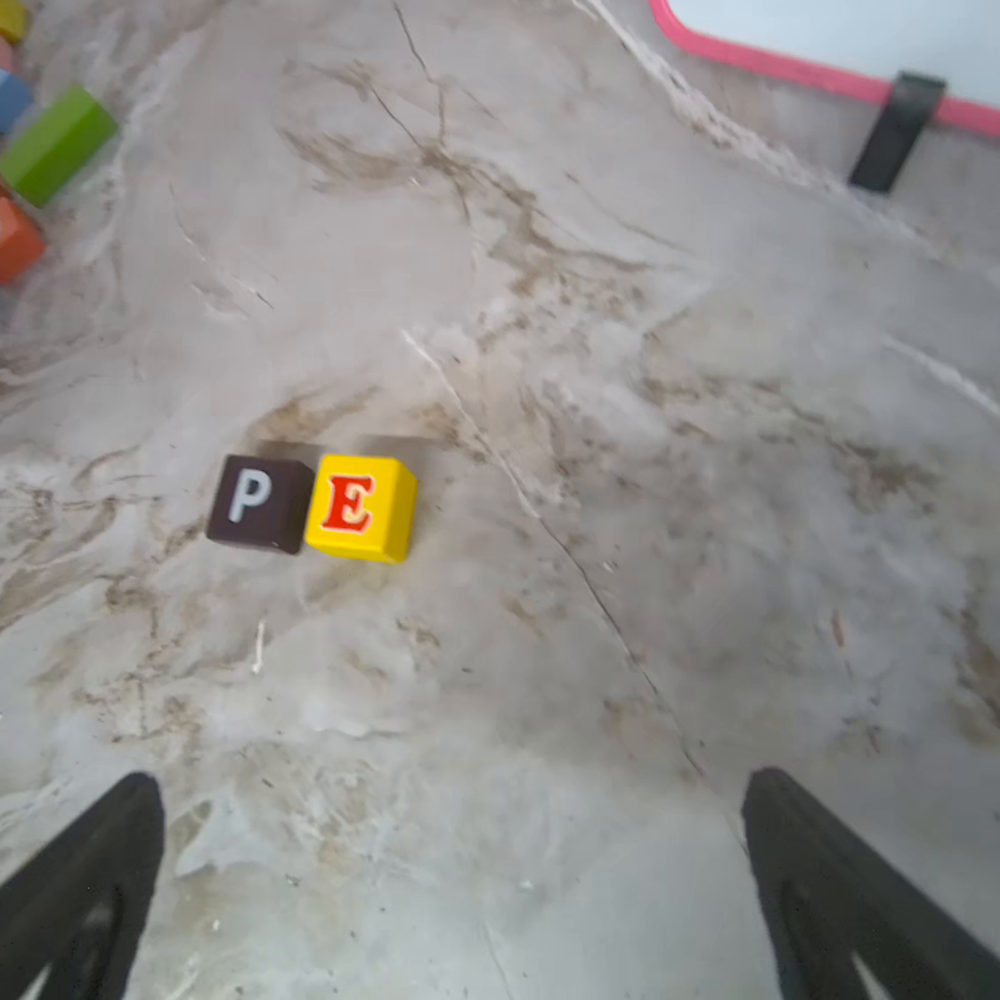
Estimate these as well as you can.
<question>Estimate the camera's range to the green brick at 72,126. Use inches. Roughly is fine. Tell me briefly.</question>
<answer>The camera is separated from the green brick at 72,126 by 12 in.</answer>
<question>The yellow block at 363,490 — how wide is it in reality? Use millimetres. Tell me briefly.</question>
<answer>Edge to edge, the yellow block at 363,490 spans 33 mm.</answer>
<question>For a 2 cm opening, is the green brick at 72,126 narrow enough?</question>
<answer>Nope</answer>
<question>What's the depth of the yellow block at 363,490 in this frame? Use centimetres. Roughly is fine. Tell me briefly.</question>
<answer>The camera is separated from the yellow block at 363,490 by 19 cm.</answer>
